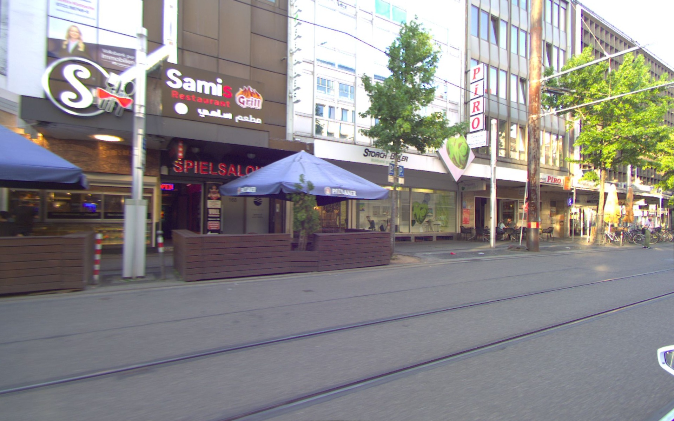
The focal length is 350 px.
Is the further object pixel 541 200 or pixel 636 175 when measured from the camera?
pixel 636 175

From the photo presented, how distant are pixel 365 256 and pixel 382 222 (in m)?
7.93

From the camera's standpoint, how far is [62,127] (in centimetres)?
896

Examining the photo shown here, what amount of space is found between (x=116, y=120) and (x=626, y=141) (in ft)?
74.7

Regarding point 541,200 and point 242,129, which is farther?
point 541,200

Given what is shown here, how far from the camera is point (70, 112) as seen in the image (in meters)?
8.55

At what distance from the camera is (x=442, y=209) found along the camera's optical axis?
2053cm

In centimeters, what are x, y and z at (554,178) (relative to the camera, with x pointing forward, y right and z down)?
(2038, 1265, -197)

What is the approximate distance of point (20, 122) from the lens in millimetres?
8433

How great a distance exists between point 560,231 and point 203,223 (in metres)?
25.5

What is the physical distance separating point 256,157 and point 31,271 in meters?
8.44

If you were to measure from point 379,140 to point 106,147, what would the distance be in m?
8.67

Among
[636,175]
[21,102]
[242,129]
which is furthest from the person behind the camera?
[636,175]

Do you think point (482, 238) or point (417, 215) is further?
point (482, 238)

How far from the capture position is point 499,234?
21140 millimetres

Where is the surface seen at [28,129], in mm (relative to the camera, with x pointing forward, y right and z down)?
(9176, -8255, -2139)

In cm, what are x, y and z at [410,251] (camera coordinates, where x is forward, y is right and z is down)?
(1346, 276, 143)

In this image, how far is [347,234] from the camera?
9693mm

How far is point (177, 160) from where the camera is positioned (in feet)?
39.9

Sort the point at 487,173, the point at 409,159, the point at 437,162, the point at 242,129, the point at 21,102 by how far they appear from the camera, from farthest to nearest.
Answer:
1. the point at 487,173
2. the point at 437,162
3. the point at 409,159
4. the point at 242,129
5. the point at 21,102

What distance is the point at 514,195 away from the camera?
22909 millimetres

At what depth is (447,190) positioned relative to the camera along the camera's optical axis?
20.7 m

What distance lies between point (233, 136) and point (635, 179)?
131 feet
